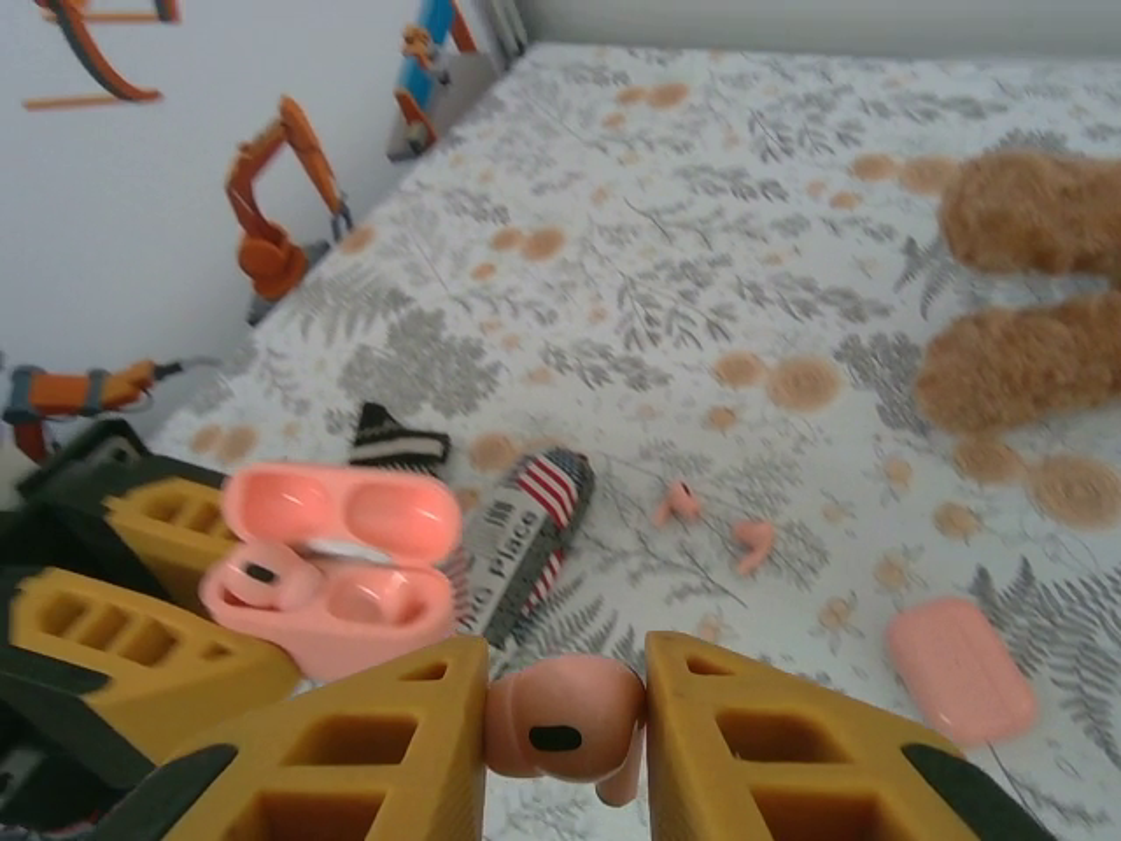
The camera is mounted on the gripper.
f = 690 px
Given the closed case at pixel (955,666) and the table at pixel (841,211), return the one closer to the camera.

The closed case.

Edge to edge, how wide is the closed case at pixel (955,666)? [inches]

1.7 in.

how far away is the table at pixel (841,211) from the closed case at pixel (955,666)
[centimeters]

32.4 cm.

